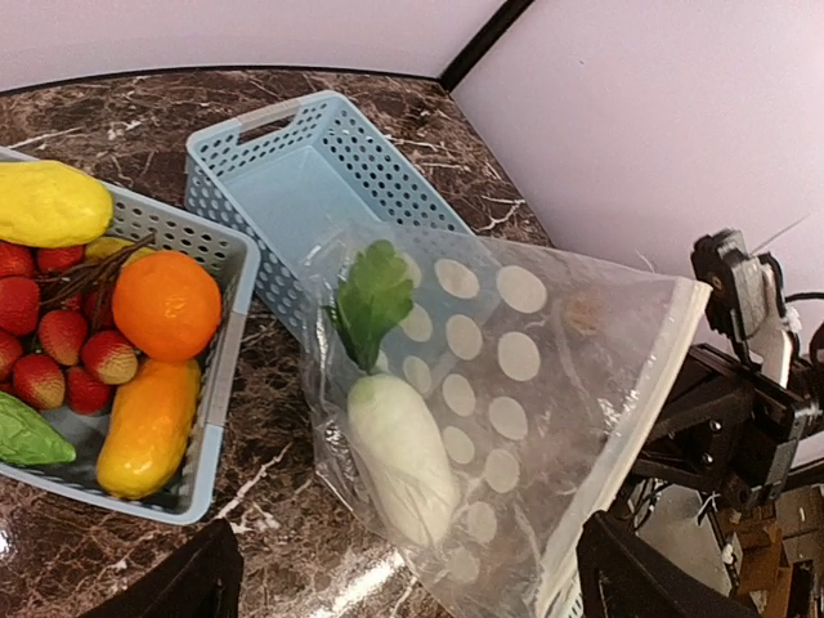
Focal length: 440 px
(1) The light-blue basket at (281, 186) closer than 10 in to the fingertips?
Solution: no
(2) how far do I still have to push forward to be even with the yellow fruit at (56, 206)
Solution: That'd be 15.6 cm.
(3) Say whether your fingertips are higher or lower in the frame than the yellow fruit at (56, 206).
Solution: The fingertips are lower in the frame.
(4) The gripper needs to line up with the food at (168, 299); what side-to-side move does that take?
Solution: 14.3 cm left.
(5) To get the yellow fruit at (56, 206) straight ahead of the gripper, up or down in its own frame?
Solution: Shift up.
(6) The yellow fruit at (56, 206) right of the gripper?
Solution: no
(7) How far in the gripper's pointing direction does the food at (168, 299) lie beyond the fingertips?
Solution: Still 15.9 cm.
